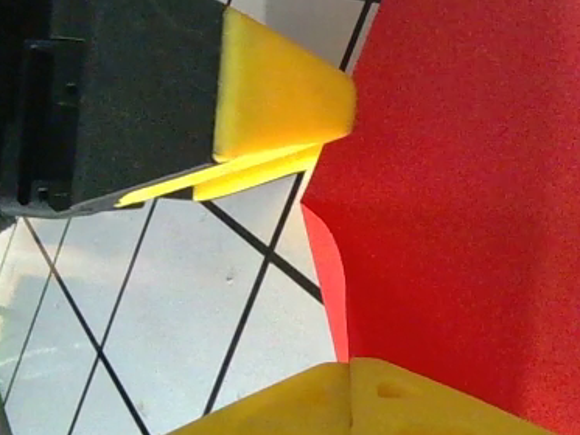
* **pixel (286, 196) depth (from camera):** 22.9cm
* **pixel (209, 173) depth (from camera):** 14.1cm
* **pixel (285, 327) depth (from camera):** 21.6cm
* **pixel (322, 361) depth (from camera):** 19.9cm
* **pixel (330, 117) depth (from camera):** 14.9cm
* **pixel (350, 434) depth (from camera):** 7.0cm
* **pixel (330, 117) to pixel (285, 327) straight line:** 9.2cm
* **depth at pixel (24, 302):** 43.0cm
